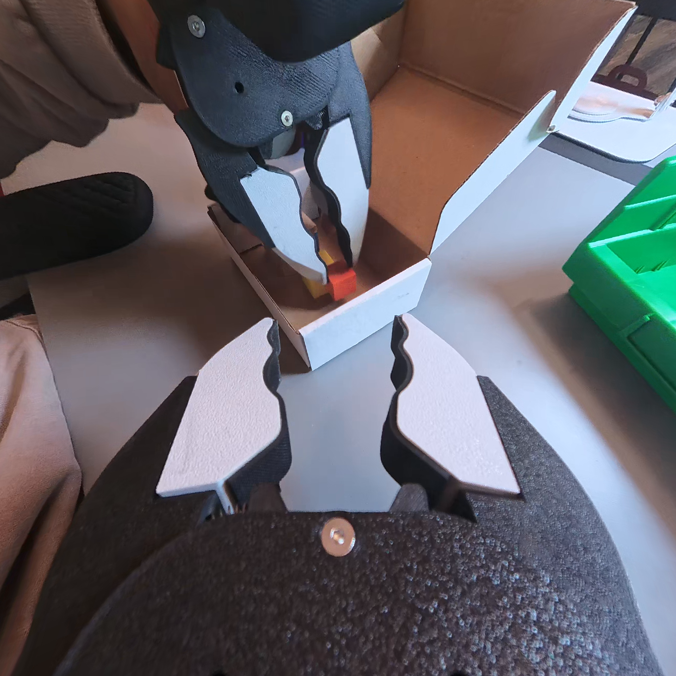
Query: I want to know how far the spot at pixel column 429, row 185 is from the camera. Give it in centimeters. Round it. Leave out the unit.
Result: 21
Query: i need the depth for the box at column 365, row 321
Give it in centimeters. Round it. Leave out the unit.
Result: 20
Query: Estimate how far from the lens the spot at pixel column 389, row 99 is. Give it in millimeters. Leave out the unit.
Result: 235
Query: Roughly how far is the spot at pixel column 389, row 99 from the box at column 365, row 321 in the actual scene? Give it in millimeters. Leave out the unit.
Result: 190
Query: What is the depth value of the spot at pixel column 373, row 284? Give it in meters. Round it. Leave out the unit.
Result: 0.25
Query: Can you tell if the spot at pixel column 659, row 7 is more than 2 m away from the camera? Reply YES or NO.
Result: NO
